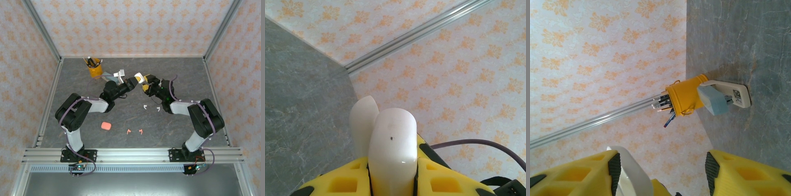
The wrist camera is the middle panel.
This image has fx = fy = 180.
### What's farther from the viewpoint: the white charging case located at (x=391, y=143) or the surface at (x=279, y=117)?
surface at (x=279, y=117)

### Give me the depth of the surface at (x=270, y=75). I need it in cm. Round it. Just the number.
31

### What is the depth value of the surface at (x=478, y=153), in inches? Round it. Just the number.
24

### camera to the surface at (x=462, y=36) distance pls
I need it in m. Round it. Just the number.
0.68

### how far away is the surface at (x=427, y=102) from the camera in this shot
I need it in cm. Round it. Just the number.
67

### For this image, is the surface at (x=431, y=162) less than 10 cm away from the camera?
yes

